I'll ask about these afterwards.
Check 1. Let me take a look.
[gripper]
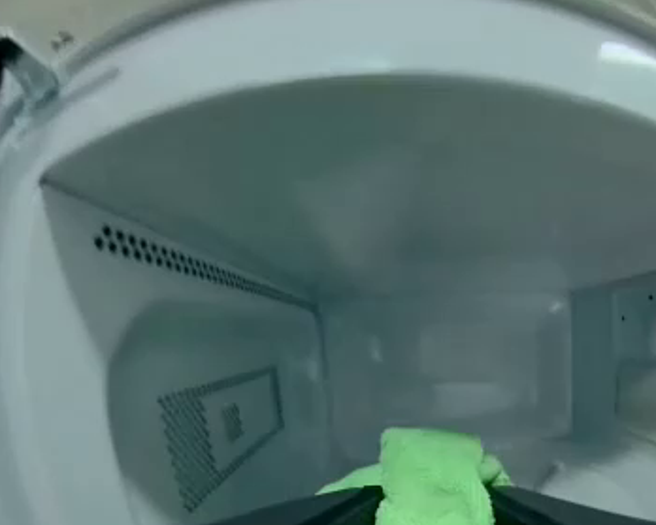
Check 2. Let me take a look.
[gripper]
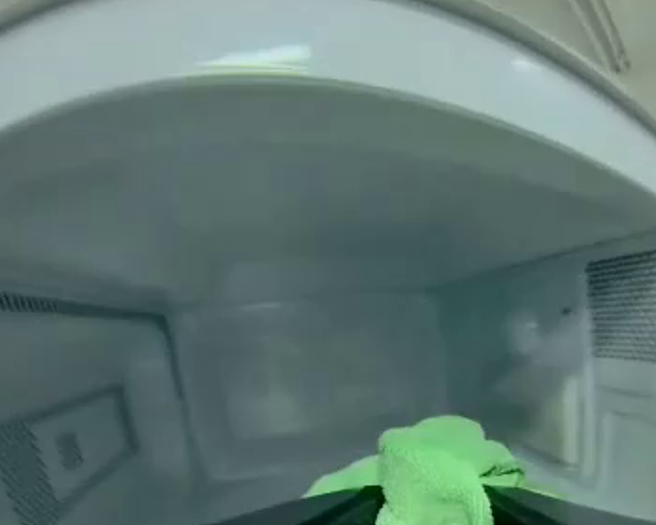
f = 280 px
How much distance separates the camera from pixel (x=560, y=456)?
11.8 centimetres
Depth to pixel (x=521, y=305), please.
17.6 centimetres
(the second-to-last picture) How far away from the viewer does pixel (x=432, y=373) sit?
26.3 centimetres
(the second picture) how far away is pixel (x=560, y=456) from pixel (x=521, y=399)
5.5 centimetres
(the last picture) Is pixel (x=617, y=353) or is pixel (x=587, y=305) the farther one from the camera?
pixel (x=587, y=305)
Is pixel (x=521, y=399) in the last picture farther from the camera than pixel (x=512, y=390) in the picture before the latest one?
no
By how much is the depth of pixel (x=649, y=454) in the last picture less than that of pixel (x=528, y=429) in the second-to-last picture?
16.2 centimetres
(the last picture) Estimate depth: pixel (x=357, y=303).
30.2 centimetres
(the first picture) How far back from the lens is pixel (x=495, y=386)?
24.5 centimetres
